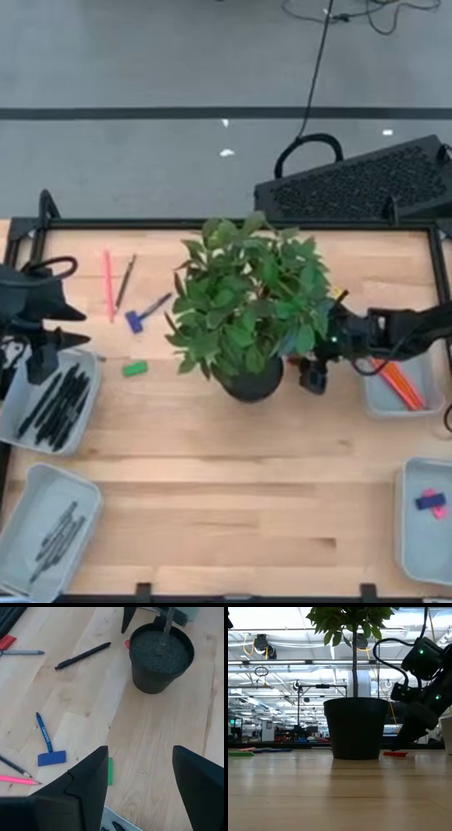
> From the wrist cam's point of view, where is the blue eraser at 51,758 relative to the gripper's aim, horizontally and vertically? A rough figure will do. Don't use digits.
Fourteen centimetres left; thirteen centimetres down.
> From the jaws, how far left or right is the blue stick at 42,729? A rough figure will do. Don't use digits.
Sixteen centimetres left.
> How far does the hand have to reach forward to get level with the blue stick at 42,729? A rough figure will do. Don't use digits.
Twenty-five centimetres.
